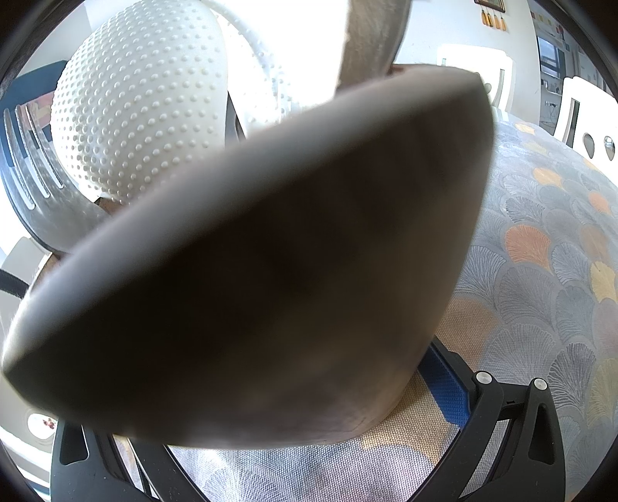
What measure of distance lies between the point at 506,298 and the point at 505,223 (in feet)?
0.25

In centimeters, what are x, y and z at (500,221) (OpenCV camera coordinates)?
(15.6, -3.0, 14.6)

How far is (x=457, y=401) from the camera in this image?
61 mm

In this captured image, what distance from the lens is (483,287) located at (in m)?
0.12

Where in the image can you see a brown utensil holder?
[371,417]

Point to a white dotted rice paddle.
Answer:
(139, 116)

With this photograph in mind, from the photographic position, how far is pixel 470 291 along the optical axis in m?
0.12

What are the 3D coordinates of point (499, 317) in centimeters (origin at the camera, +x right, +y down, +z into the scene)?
(11.0, 3.5, 10.1)

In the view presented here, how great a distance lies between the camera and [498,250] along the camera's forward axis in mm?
130

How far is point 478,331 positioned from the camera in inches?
4.00

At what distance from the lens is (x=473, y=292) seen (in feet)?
0.39

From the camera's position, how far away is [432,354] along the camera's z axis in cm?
8.2

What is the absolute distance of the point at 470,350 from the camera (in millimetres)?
97

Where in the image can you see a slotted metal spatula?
[31,166]

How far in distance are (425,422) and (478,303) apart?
0.07 m
